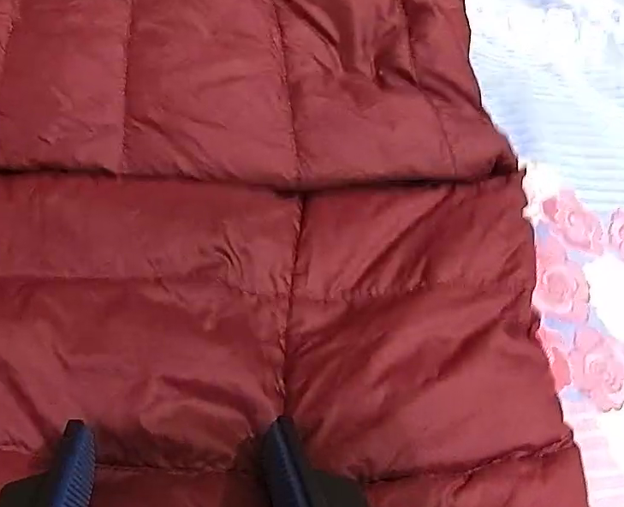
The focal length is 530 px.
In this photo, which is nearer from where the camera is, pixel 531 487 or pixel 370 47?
pixel 531 487

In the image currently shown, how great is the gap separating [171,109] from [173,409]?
0.122 meters

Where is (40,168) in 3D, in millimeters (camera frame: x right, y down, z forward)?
(-107, -36, 191)

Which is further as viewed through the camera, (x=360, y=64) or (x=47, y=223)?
(x=360, y=64)

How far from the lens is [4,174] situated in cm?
19.2

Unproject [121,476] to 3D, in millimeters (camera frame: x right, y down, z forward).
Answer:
(-45, 56, 117)

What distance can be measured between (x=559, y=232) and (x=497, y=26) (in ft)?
0.551

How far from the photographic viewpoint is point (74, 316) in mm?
147

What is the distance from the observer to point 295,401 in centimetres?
14.0

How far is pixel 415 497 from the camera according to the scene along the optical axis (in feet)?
0.403

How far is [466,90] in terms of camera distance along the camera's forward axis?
224 millimetres

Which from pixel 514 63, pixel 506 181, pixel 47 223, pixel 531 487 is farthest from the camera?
pixel 514 63

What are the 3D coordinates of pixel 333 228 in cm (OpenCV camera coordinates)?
(0.8, -0.9, 18.8)

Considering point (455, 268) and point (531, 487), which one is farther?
point (455, 268)

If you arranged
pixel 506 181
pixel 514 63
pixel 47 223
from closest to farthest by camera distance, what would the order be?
pixel 47 223
pixel 506 181
pixel 514 63

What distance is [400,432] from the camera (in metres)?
0.137

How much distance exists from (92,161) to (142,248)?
0.050 meters

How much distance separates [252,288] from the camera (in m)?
0.163

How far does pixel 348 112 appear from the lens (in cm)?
21.4

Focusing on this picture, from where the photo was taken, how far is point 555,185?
254 mm

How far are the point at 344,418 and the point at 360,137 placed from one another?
0.116 meters

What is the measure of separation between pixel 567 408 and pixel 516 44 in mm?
240

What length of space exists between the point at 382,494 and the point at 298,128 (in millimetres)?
140
